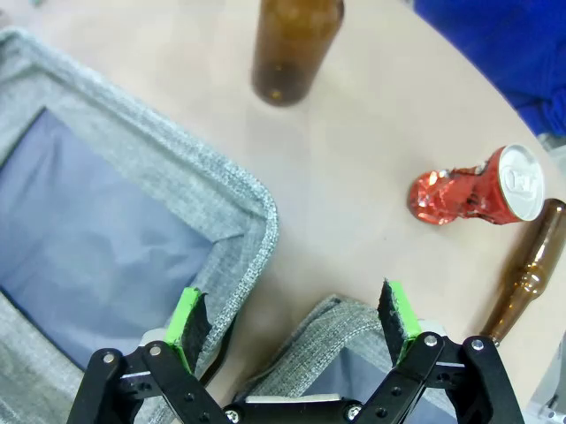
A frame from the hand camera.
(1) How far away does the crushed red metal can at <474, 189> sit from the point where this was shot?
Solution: The crushed red metal can at <474, 189> lies at roughly 19.8 cm from the camera.
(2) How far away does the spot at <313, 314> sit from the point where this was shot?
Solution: The spot at <313, 314> lies at roughly 25.5 cm from the camera.
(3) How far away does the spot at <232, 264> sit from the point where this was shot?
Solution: The spot at <232, 264> lies at roughly 23.4 cm from the camera.
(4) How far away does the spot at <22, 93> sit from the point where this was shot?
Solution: The spot at <22, 93> lies at roughly 22.9 cm from the camera.
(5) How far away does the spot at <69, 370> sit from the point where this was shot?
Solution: The spot at <69, 370> lies at roughly 20.8 cm from the camera.
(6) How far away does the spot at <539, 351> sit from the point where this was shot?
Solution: The spot at <539, 351> lies at roughly 30.0 cm from the camera.
